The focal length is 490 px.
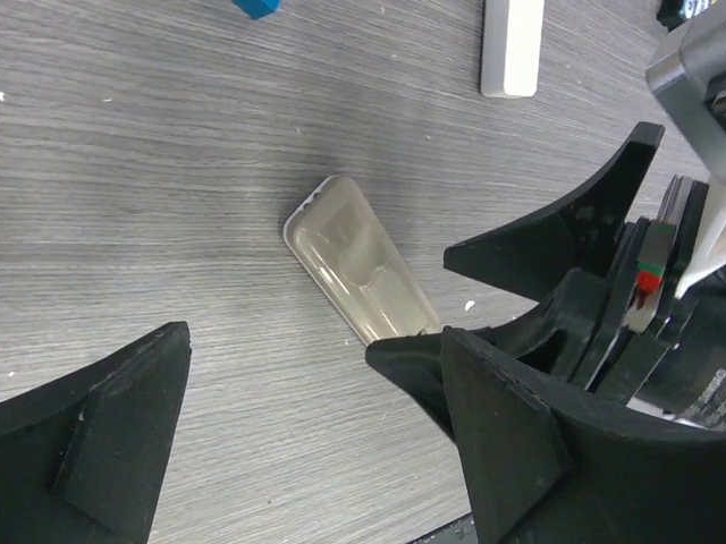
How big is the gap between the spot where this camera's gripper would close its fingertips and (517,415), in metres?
0.071

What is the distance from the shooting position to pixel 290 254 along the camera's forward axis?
0.262m

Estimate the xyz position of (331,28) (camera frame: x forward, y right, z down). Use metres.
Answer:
(0.251, -0.017, -0.125)

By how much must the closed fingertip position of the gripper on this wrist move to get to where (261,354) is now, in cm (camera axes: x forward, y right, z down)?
(11.3, -4.0, 2.6)

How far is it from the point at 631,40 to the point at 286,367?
0.420 metres

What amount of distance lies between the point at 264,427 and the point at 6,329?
0.141 m

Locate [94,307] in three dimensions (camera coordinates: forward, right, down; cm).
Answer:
(20.1, -11.5, 1.5)

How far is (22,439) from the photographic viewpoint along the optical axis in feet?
0.205

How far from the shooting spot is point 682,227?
0.162m

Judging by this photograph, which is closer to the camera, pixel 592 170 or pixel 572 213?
pixel 572 213

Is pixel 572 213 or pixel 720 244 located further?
pixel 572 213

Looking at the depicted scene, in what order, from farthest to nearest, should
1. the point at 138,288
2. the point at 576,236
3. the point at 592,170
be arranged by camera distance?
the point at 592,170, the point at 576,236, the point at 138,288

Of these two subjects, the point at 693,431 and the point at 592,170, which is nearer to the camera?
the point at 693,431

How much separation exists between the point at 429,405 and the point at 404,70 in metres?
0.189

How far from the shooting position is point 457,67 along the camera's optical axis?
1.037ft

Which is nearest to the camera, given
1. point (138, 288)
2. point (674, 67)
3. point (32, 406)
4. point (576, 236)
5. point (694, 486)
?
point (694, 486)

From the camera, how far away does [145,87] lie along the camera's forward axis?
0.198 meters

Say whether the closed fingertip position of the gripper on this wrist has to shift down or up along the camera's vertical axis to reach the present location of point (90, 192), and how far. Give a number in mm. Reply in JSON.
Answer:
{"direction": "up", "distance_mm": 52}

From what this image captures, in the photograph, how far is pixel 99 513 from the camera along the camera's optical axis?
0.085 metres

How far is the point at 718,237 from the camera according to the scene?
146 millimetres

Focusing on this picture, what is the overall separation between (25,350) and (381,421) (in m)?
0.222

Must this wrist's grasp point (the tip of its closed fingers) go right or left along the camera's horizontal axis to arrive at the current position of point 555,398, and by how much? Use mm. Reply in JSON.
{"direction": "right", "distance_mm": 50}

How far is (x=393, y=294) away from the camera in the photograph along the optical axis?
0.296 meters

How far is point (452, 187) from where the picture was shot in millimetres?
335

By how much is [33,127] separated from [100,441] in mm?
145

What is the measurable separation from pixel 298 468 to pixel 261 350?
86mm

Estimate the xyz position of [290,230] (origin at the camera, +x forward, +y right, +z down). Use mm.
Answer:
(250, -38, -21)
